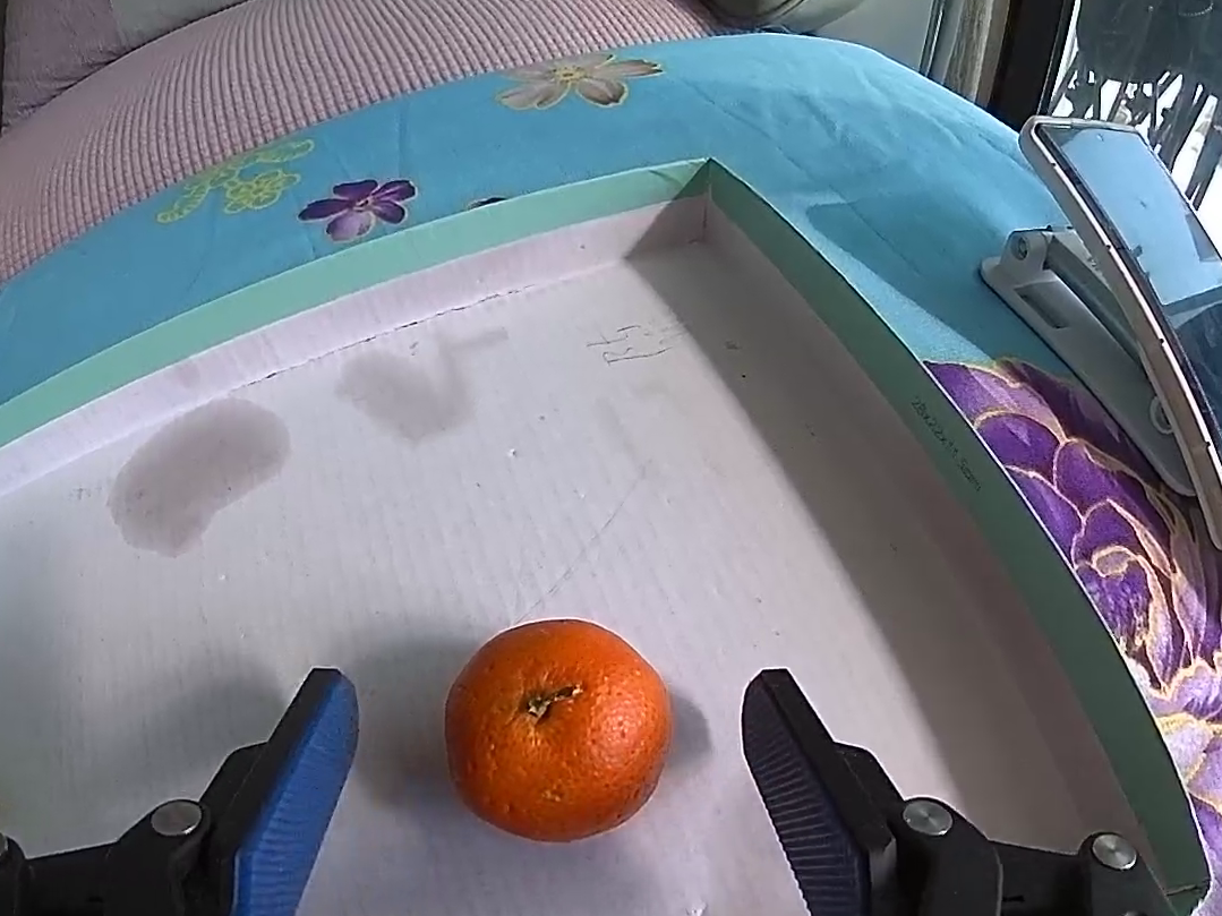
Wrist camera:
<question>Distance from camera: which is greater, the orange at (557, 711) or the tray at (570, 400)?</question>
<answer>the tray</answer>
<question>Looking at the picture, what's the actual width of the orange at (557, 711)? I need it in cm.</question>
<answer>about 3.7 cm</answer>
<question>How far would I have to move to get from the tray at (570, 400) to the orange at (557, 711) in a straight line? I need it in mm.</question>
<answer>about 96 mm</answer>
